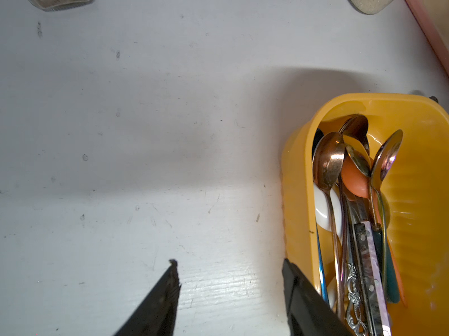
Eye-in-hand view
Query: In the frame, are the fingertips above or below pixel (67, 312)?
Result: The fingertips appear above pixel (67, 312) in the frame.
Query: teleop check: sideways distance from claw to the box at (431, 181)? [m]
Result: 0.205 m to the right or so.
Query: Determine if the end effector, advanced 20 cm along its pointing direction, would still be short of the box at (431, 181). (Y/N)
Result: N
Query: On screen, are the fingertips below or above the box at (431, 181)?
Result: The fingertips appear below the box at (431, 181) in the photo.
